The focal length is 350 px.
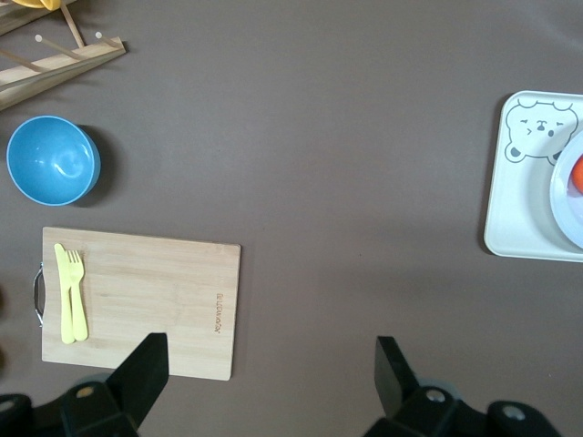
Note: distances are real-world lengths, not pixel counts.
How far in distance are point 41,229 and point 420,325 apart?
2.189ft

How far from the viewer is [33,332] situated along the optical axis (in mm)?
613

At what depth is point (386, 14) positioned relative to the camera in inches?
21.75

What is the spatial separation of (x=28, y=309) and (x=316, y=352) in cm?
50.6

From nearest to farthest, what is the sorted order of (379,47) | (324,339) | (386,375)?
1. (386,375)
2. (379,47)
3. (324,339)

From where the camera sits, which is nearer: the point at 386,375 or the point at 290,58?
the point at 386,375

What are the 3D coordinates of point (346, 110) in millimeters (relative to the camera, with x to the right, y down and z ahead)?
(84, -181, 569)

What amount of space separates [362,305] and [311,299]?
8.6 cm

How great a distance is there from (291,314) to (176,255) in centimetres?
21.9

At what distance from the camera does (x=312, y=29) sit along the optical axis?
0.556 meters

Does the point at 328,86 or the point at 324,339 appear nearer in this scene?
the point at 328,86

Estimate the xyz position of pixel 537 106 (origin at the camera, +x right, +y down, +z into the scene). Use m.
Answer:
(0.393, -0.186, 0.564)

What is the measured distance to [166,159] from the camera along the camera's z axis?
0.579 m

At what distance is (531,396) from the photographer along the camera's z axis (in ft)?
2.021

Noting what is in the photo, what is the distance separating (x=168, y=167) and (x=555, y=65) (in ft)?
2.119

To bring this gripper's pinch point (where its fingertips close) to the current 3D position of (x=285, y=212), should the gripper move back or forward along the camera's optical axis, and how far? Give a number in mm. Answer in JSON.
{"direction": "forward", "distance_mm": 423}

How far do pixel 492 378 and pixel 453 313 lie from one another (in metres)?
0.139

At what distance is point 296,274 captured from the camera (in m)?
0.599

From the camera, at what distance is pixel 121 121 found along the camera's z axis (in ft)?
1.882

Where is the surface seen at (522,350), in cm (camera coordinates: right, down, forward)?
(39.7, 22.4, 60.9)

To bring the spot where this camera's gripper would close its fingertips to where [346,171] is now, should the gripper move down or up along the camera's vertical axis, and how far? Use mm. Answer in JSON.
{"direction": "up", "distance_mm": 146}

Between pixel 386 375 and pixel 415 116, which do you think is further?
pixel 415 116

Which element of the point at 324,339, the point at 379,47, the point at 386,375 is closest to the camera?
the point at 386,375

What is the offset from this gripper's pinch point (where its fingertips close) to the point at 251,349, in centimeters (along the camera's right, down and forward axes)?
(-6.4, 15.8, 44.9)

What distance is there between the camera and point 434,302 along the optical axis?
0.602 meters

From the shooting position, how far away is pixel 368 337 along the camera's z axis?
1.999 feet

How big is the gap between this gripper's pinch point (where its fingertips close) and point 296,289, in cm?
44.0
